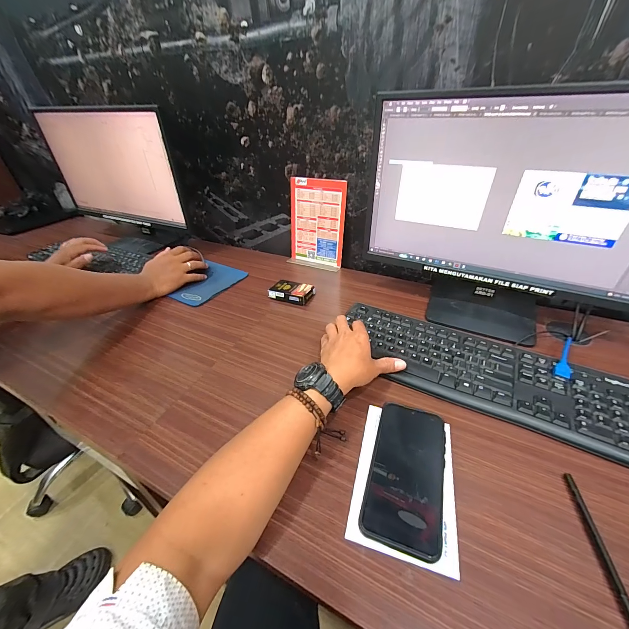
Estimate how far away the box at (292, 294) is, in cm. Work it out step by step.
Endpoints: (268, 289), (313, 296)
True size ≈ 10.2 cm
Size in pixels = √((313 - 268)² + (296 - 289)²) = 46 px
Focal length ≈ 290 px
Depth = focal length · true size / size in pixels = 290 · 10.2 / 46 = 64.3 cm
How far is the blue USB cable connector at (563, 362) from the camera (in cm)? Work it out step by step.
Endpoints: (568, 336), (567, 380)
True size ≈ 6.7 cm
Size in pixels = √((568 - 567)² + (380 - 336)²) = 44 px
Depth = focal length · true size / size in pixels = 290 · 6.7 / 44 = 44.2 cm
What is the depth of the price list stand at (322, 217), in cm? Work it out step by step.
Endpoints: (319, 178), (312, 266)
True size ≈ 22.8 cm
Size in pixels = √((319 - 312)² + (266 - 178)²) = 88 px
Depth = focal length · true size / size in pixels = 290 · 22.8 / 88 = 75.1 cm
